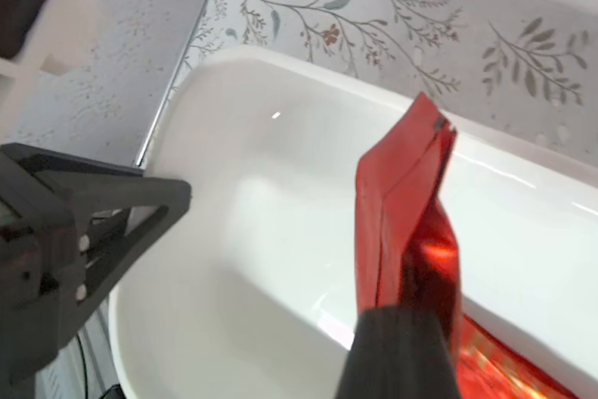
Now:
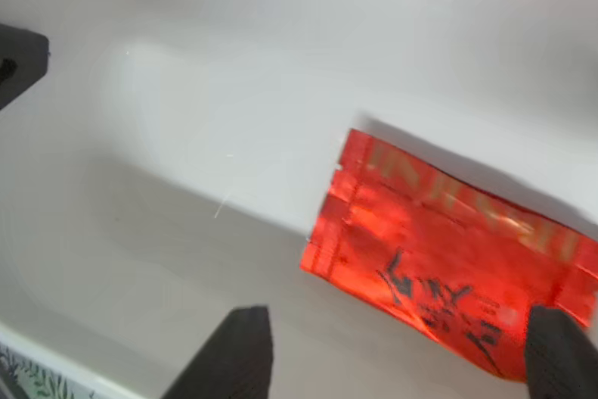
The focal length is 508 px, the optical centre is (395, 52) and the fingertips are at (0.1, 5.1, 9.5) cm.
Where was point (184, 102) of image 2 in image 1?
[285, 232]
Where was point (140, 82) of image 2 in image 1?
[255, 211]
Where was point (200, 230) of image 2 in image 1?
[290, 349]
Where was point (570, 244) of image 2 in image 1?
out of view
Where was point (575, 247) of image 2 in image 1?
out of view
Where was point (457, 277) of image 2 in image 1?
out of view
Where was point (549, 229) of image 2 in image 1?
out of view
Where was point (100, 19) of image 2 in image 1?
[229, 161]
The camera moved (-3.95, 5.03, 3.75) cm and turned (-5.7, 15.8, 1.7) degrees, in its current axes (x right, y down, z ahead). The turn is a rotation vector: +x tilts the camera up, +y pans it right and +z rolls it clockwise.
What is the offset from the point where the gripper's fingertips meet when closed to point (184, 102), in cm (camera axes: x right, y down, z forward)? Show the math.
Match in image 1: (285, 232)
Lens distortion: small, but non-square pixels can throw off triangulation
Depth by eye ≈ 23.5 cm
Right of the camera = (x - centre x) × depth / focal length = (184 - 395) × 23.5 / 508 = -9.8 cm
Down from the camera = (y - centre y) × depth / focal length = (102 - 52) × 23.5 / 508 = 2.3 cm
From the fingertips = (right, down, depth) - fingertips = (-9.8, 2.3, 23.5) - (0.1, 5.1, 9.5) = (-9.9, -2.8, 14.0) cm
Between the fingers? no
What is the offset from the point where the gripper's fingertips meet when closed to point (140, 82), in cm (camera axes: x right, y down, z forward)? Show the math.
Match in image 1: (255, 211)
Lens distortion: small, but non-square pixels can throw off triangulation
Depth by eye ≈ 23.6 cm
Right of the camera = (x - centre x) × depth / focal length = (140 - 395) × 23.6 / 508 = -11.8 cm
Down from the camera = (y - centre y) × depth / focal length = (82 - 52) × 23.6 / 508 = 1.4 cm
From the fingertips = (right, down, depth) - fingertips = (-11.8, 1.4, 23.6) - (0.1, 5.1, 9.5) = (-11.9, -3.7, 14.1) cm
Between the fingers? no
